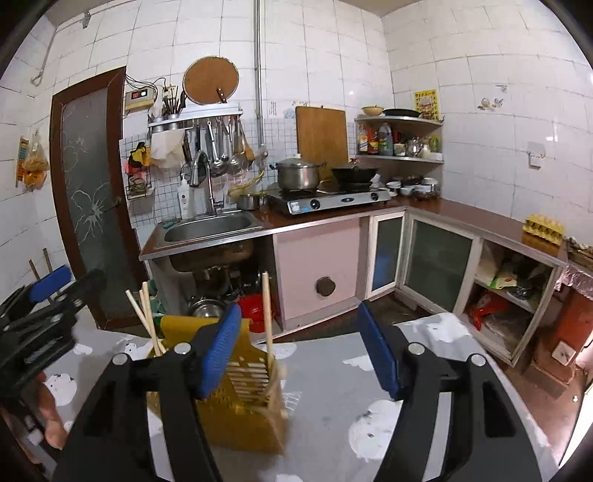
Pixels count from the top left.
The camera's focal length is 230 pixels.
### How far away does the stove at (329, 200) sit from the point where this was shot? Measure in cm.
118.2 centimetres

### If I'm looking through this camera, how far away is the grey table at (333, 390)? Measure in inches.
11.1 inches

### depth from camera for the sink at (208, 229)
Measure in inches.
42.4 inches

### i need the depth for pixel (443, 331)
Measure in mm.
349 millimetres

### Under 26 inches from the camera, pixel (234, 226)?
no

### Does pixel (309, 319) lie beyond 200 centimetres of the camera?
no

